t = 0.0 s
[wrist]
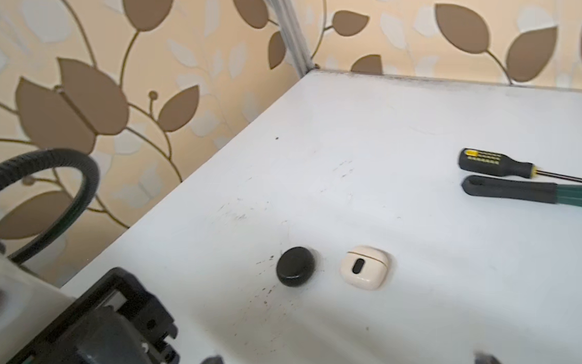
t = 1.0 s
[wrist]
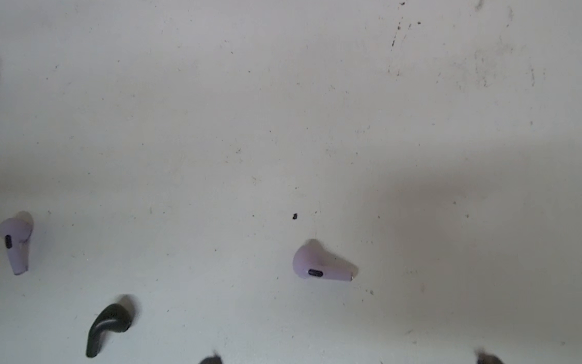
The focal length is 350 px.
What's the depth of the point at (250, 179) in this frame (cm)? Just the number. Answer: 21.7
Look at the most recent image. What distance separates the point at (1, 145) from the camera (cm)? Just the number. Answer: 27.9
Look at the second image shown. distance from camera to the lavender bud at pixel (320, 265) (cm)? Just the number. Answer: 19.4
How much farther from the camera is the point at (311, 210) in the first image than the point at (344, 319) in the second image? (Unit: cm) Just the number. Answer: 33.1
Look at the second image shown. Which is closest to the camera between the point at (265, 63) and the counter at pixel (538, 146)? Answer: counter at pixel (538, 146)
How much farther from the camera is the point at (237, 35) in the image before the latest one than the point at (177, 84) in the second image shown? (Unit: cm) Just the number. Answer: 55.5
